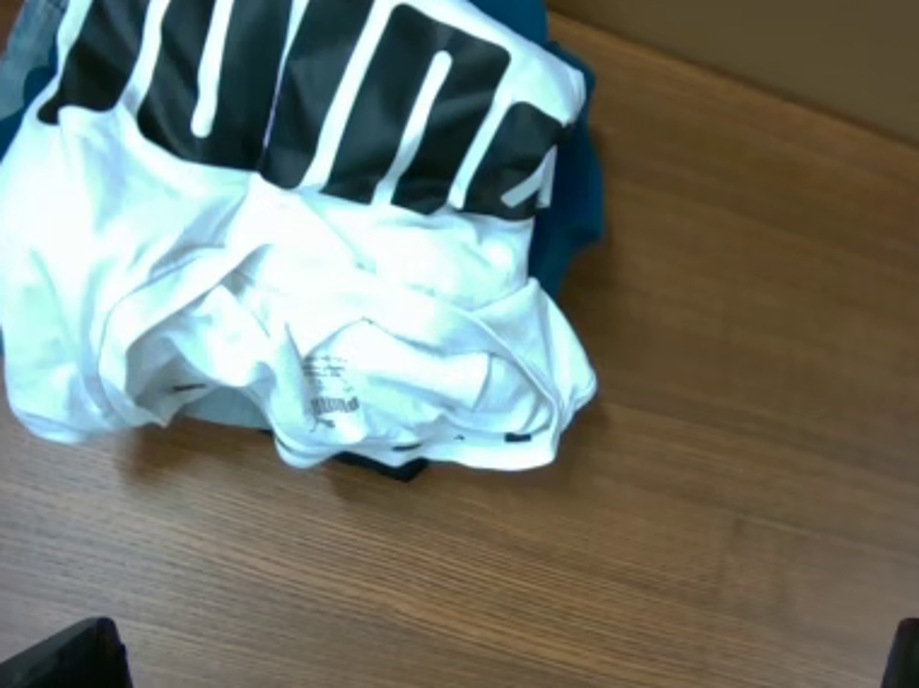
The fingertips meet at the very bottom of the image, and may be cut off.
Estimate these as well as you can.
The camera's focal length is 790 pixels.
Question: State the lateral offset of the white garment at (186, 281) with respect to the gripper tips. In centimeters, please. Answer in a sentence.
Answer: Compared with the fingertips, the white garment at (186, 281) sits off to the side by 11.7 centimeters left.

Question: Along the gripper's forward direction, how far do the fingertips have left to the white garment at (186, 281), in centimeters? Answer in a sentence.
Answer: Measured along the approach axis, the fingertips are short of the white garment at (186, 281) by 19.8 centimeters.

